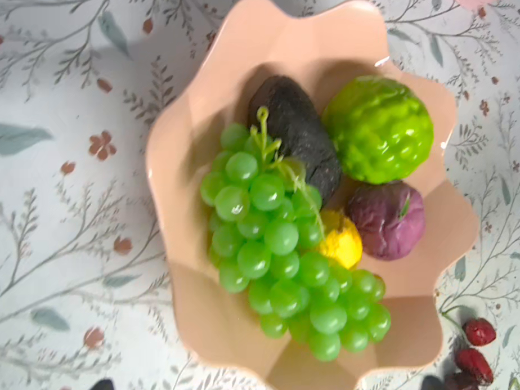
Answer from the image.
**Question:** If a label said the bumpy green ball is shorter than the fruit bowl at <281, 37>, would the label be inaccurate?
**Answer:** No.

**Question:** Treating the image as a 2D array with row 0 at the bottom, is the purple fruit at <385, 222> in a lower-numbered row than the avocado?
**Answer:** Yes.

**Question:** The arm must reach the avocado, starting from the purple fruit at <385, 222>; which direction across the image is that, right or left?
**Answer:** Left.

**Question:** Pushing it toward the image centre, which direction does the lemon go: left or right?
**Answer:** Left.

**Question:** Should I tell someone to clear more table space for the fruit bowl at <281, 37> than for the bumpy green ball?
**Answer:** Yes.

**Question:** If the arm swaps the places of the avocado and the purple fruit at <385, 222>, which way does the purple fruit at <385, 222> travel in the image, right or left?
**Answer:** Left.

